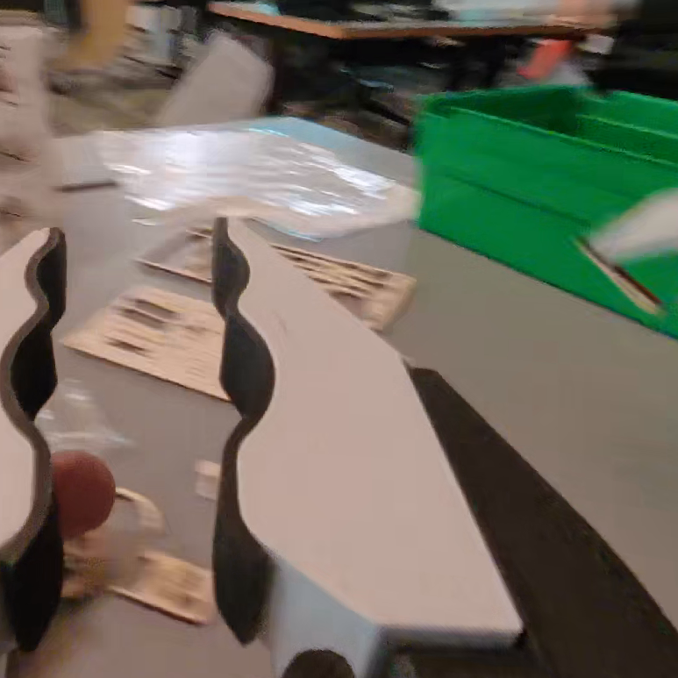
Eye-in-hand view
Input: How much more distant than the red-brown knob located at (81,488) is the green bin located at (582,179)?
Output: 10.6 in
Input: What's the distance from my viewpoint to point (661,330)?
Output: 19.9 in
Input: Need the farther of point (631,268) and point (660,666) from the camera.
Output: point (631,268)
